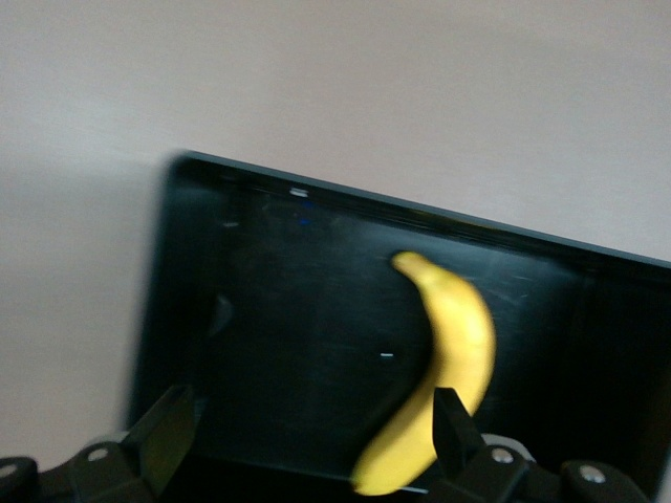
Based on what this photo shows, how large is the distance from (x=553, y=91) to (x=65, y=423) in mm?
456

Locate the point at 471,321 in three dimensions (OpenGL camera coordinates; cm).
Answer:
(9.4, -4.6, -28.9)

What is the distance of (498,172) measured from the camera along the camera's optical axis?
0.31 meters

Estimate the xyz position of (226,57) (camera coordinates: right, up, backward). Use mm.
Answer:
(-80, 143, -290)

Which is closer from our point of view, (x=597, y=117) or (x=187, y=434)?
(x=187, y=434)

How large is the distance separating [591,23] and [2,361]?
0.51 meters

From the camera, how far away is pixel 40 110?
0.29m

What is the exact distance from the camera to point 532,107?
0.31m

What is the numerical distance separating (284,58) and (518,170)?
0.638ft

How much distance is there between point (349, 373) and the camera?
1.062 ft

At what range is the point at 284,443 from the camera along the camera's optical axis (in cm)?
32.8

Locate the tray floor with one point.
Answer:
(274, 315)

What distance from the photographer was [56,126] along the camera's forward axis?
29.0 cm

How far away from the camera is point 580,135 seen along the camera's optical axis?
12.23 inches

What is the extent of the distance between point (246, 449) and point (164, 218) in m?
0.21

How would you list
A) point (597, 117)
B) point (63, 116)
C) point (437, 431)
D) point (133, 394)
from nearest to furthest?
1. point (437, 431)
2. point (133, 394)
3. point (63, 116)
4. point (597, 117)

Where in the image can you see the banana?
(451, 357)

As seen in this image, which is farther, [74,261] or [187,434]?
[74,261]

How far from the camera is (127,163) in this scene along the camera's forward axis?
0.971 feet
